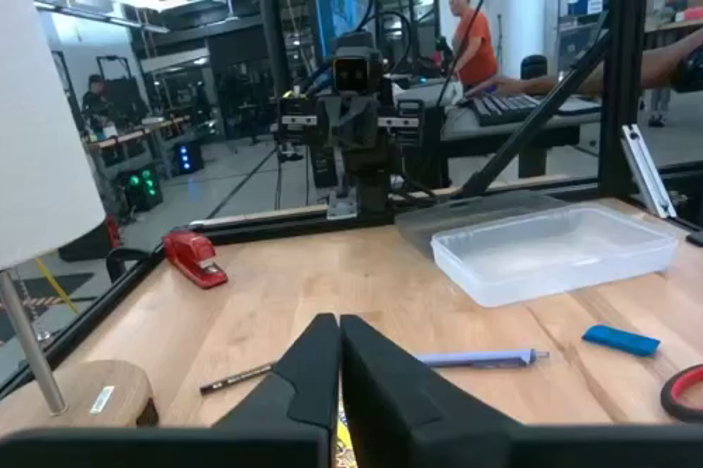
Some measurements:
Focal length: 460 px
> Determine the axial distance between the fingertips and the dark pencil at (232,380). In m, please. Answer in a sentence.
Along the tool axis, the dark pencil at (232,380) sits beyond the tool tip by 0.248 metres.
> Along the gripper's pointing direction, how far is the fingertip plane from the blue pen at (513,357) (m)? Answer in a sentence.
The blue pen at (513,357) lies ahead of the gripper tips, along the gripper axis, by 0.217 metres.
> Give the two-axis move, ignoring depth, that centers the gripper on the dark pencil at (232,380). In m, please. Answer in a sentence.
The lateral and vertical move bringing the gripper in line with the dark pencil at (232,380) is 0.069 metres left and 0.187 metres down.
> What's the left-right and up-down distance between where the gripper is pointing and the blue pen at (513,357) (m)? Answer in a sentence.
The lateral and vertical move bringing the gripper in line with the blue pen at (513,357) is 0.162 metres right and 0.143 metres down.
